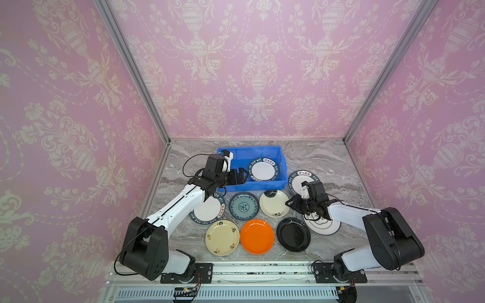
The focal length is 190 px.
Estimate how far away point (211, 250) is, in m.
0.802
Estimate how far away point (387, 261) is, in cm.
44.5
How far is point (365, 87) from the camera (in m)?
0.986
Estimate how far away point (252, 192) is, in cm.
99.6
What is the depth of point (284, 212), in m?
0.909
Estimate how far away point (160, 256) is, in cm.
44.7
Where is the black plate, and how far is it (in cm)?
(293, 233), 104.9 cm
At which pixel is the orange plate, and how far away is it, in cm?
(257, 236), 83.0 cm
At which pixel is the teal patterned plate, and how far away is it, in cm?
(242, 206), 94.0 cm
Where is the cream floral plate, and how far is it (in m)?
(221, 237), 0.840 m
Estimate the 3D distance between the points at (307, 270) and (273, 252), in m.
0.151
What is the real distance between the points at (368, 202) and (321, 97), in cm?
60.4
